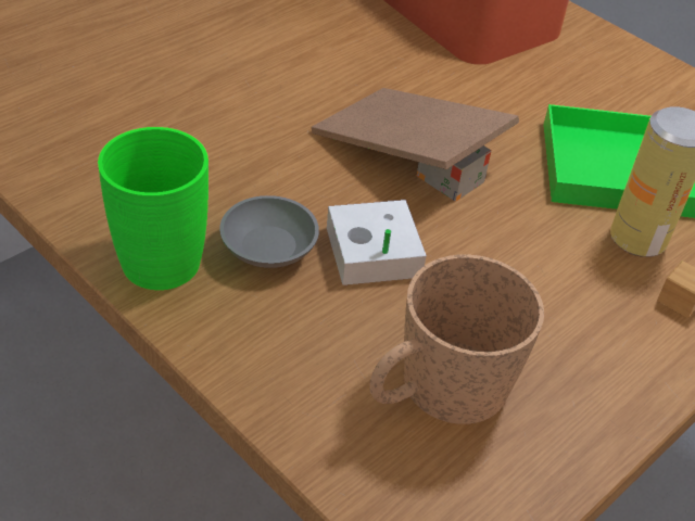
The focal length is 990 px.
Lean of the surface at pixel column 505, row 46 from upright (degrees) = 0
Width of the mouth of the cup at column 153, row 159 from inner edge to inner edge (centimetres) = 7.8
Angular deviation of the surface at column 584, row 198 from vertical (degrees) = 0
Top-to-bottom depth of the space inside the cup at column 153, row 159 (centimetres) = 10.5
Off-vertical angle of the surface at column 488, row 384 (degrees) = 5
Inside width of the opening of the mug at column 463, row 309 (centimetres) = 9.3
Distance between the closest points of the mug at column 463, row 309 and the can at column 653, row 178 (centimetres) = 17.8
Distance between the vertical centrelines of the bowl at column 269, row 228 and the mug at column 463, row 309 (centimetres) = 20.6
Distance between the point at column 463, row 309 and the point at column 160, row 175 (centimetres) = 27.5
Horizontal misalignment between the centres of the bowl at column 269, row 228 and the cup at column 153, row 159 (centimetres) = 9.4
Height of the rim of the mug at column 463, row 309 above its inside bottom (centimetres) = 8.9
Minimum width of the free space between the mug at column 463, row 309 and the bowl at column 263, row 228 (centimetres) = 11.9
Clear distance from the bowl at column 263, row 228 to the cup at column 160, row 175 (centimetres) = 1.4
